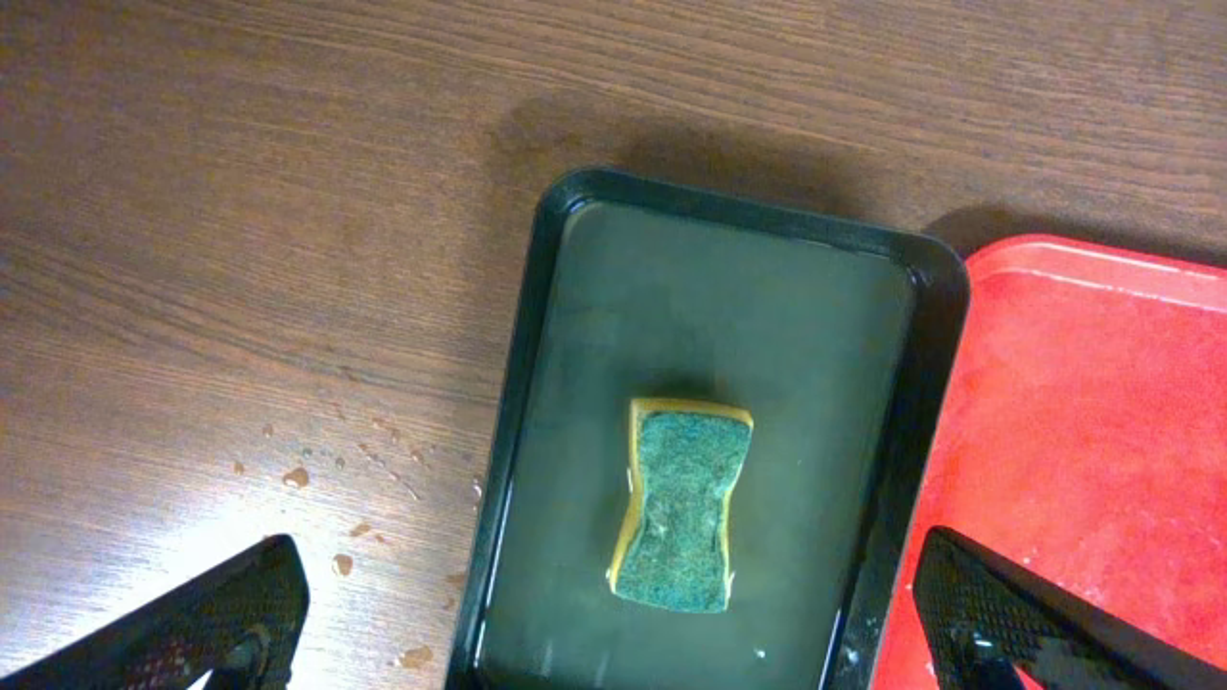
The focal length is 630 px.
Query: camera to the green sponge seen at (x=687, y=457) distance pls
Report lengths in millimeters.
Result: 283
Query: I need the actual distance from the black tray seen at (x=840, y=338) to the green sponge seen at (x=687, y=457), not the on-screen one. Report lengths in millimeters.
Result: 96
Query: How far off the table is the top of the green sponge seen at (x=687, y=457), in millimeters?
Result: 31
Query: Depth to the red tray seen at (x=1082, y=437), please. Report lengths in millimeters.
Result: 303
